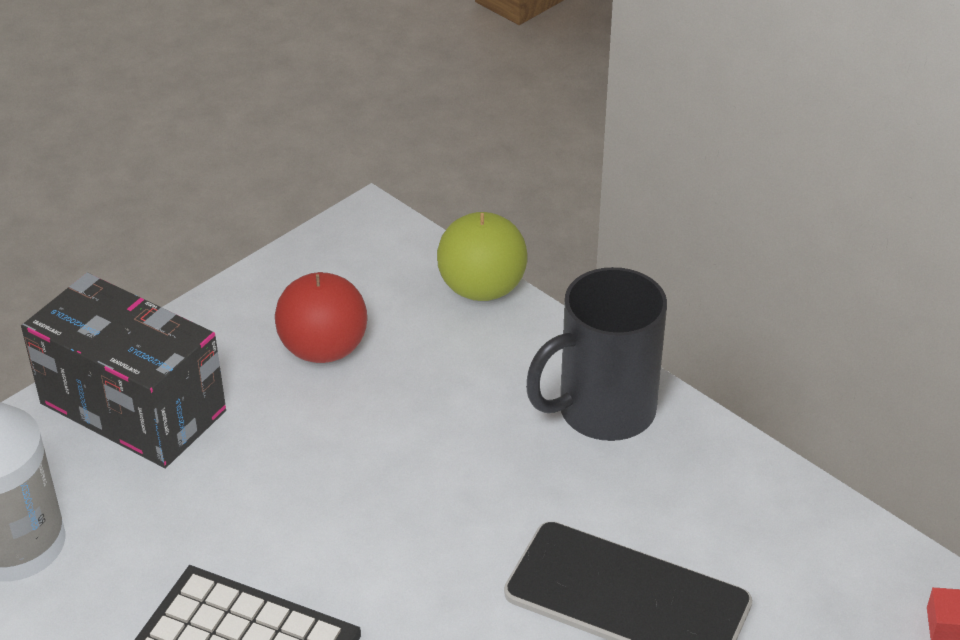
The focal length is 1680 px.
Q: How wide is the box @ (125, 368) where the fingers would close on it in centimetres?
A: 10.7
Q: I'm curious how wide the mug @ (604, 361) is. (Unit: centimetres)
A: 9.0
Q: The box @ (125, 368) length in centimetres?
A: 15.6
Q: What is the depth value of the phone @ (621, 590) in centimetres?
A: 112.8
